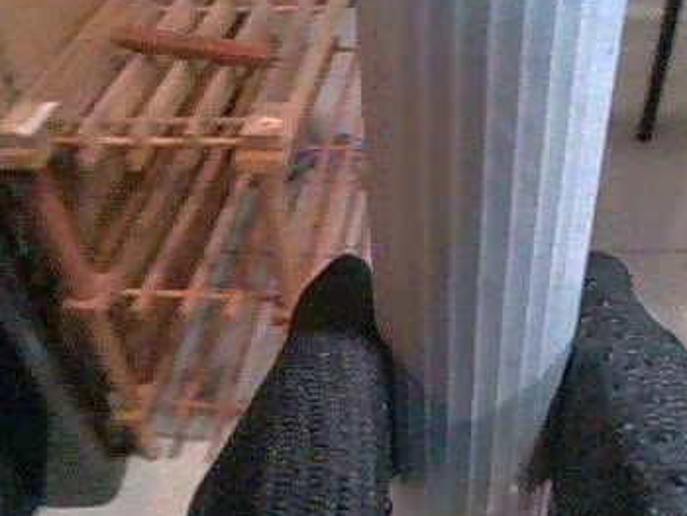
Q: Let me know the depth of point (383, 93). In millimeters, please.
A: 64 millimeters, roughly.
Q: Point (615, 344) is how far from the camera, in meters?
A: Around 0.074 meters.
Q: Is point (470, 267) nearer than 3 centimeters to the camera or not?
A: No
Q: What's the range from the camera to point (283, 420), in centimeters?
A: Approximately 6.9 centimeters.
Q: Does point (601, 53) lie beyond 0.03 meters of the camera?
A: Yes
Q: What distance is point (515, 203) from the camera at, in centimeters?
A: 6.5 centimeters.
